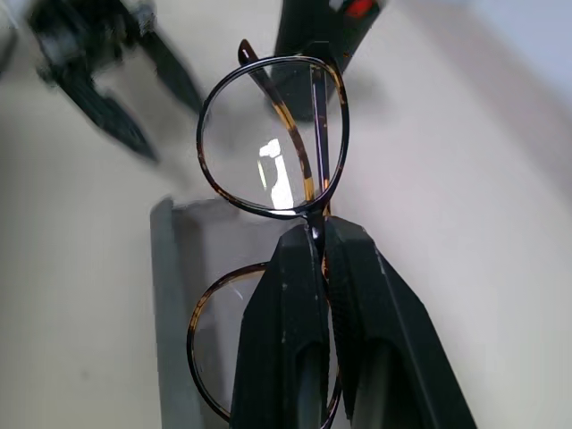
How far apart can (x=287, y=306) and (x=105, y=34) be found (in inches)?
9.27

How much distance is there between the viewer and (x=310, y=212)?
0.106 meters

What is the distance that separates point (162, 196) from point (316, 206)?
0.586ft

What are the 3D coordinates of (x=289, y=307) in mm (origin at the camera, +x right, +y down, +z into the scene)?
(1, 17, 65)

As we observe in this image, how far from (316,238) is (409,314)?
32mm

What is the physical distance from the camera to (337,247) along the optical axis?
7.8 centimetres

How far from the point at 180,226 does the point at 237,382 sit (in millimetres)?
199

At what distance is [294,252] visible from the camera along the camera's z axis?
78 millimetres

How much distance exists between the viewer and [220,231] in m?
0.253

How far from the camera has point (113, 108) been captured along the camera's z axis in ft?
0.733

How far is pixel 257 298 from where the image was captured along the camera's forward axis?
0.231 feet

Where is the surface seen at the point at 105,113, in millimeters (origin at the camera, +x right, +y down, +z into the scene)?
(-110, -63, 219)

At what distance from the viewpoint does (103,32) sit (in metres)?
0.222

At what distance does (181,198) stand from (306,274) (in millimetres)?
204

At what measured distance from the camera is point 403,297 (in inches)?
2.66

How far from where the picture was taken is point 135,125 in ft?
0.768

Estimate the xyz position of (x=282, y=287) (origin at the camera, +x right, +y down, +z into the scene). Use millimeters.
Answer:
(0, 14, 69)

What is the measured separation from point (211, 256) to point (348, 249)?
176mm
